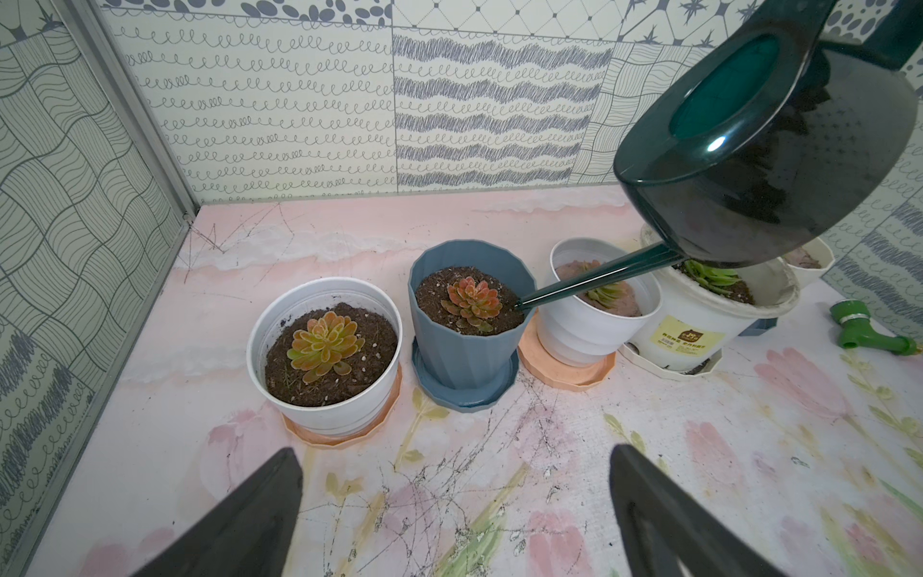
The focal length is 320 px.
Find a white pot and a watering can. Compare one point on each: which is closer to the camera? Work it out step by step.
White pot: at (341, 419), depth ~ 27.0 cm
Watering can: at (767, 143), depth ~ 19.2 cm
Comparison: 19.2 < 27.0
Answer: watering can
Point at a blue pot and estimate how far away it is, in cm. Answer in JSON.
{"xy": [463, 359], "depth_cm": 31.9}
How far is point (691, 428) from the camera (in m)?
0.387
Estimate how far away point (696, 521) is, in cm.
6.6
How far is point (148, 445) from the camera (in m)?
0.323
